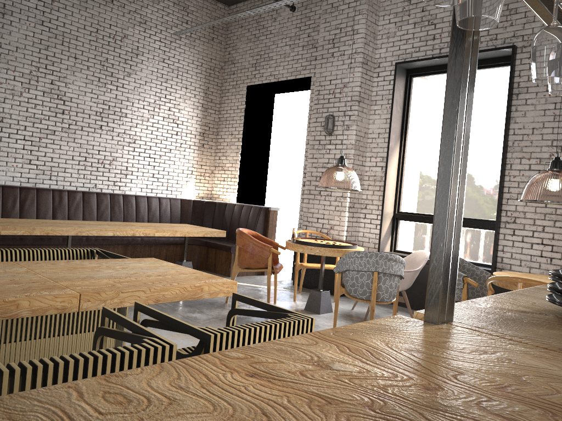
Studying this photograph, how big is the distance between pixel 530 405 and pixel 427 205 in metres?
6.26

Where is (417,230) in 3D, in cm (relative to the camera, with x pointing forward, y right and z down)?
(681, 192, 42)

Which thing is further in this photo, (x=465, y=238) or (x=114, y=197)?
(x=114, y=197)

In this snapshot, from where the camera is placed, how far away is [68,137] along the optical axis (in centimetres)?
757

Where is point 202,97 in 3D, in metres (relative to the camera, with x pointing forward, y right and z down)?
(9.32, -1.51, -1.97)

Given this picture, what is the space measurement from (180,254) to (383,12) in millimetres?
4908

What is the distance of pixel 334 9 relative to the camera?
7.27 m

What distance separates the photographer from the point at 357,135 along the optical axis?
6940 mm

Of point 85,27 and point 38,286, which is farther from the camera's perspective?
point 85,27

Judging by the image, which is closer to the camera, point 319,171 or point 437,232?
point 437,232

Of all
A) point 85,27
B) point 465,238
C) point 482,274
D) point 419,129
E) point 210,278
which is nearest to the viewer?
point 210,278

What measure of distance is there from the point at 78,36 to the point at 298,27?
11.6ft

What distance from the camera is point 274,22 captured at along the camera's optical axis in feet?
28.5

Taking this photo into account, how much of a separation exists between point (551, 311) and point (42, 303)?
2.05 meters

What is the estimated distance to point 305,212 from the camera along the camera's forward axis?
7.42m

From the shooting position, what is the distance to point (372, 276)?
4386 mm

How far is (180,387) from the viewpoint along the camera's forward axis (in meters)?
0.65

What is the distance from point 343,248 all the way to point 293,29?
14.8 feet

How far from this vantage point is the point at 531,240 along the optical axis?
5.50 metres

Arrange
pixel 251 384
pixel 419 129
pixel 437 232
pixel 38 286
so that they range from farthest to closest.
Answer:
pixel 419 129
pixel 38 286
pixel 437 232
pixel 251 384

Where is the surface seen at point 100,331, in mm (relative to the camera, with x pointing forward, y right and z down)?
(2204, -817, 593)

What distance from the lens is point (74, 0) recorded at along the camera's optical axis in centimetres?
749

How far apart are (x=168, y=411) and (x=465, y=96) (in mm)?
966
